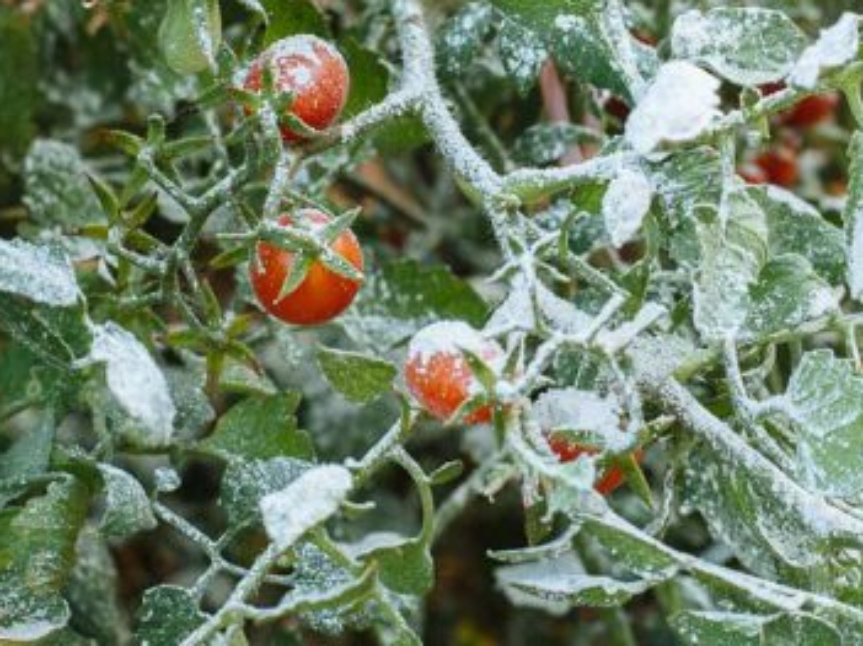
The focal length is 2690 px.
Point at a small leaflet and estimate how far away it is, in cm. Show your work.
Pixel: (136, 381)
Edges: (104, 325), (168, 440)
Apparent size = √((168 - 104)² + (440 - 325)²) = 132 px
Physical size ≈ 2.8 cm
Distance from the camera = focal length · physical size / apparent size = 2690 · 2.8 / 132 = 57.1 cm
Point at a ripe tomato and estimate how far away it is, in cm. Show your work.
Pixel: (315, 281)
Edges: (256, 291), (362, 264)
Apparent size = √((362 - 256)² + (291 - 264)²) = 109 px
Physical size ≈ 2.6 cm
Distance from the camera = focal length · physical size / apparent size = 2690 · 2.6 / 109 = 64.2 cm
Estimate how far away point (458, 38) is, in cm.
75.3
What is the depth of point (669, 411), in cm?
63.5
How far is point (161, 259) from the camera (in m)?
0.660
